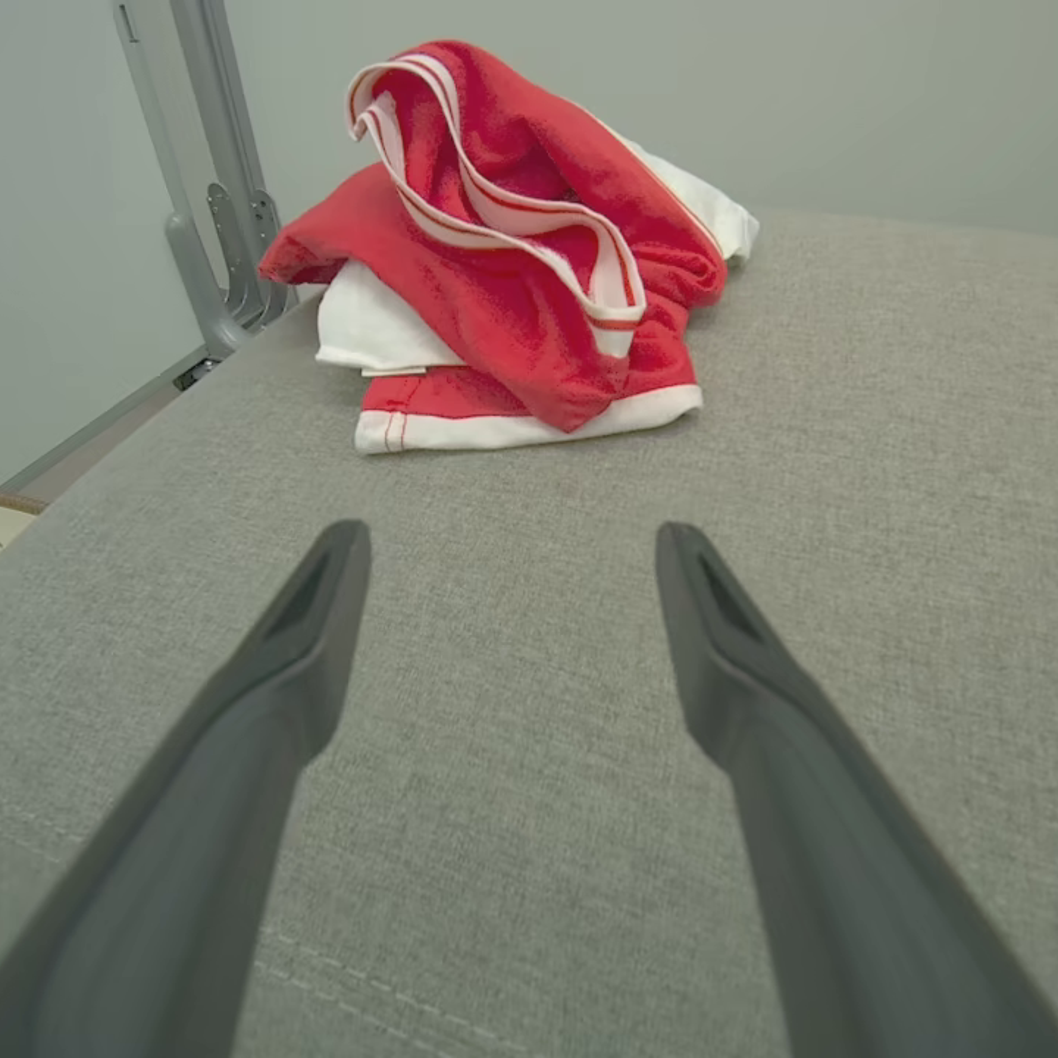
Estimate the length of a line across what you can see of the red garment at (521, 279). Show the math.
Actual size ≈ 16.3 cm
Edges: (339, 187), (689, 365)
Size in the image = √((689 - 339)² + (365 - 187)²) = 393 px
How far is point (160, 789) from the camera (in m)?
0.064
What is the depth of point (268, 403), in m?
0.306
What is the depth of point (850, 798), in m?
0.065
